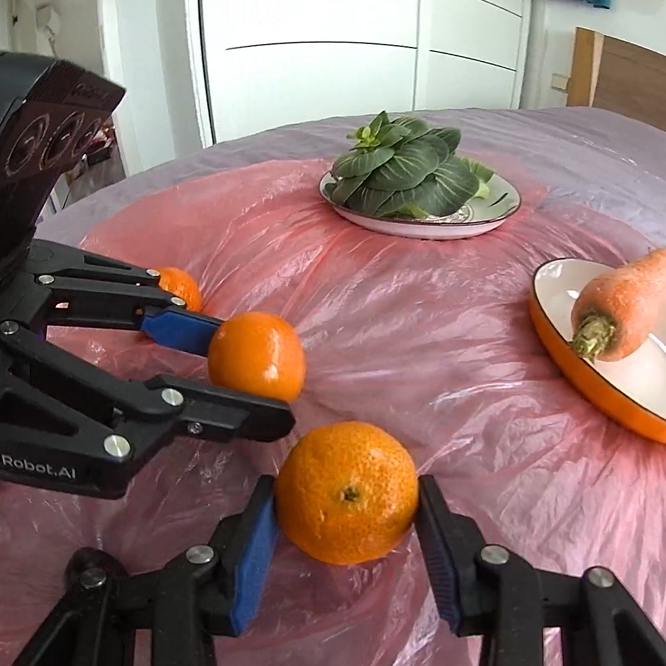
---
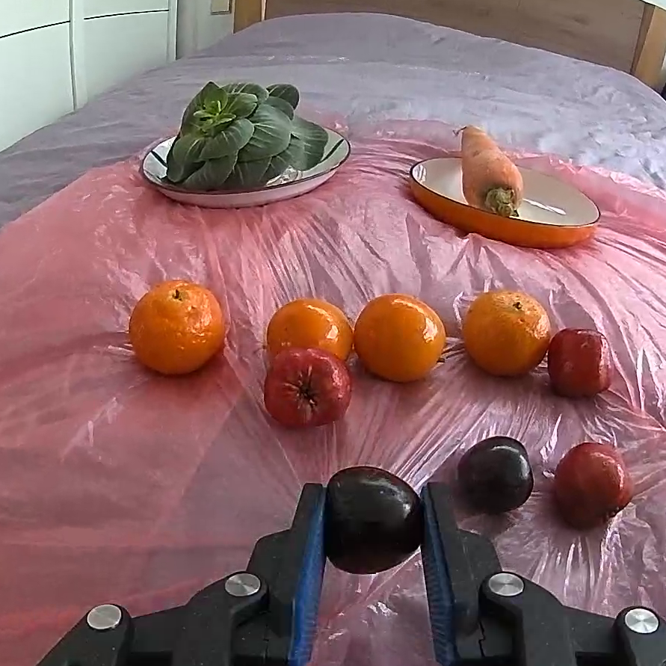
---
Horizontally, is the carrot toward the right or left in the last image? Right
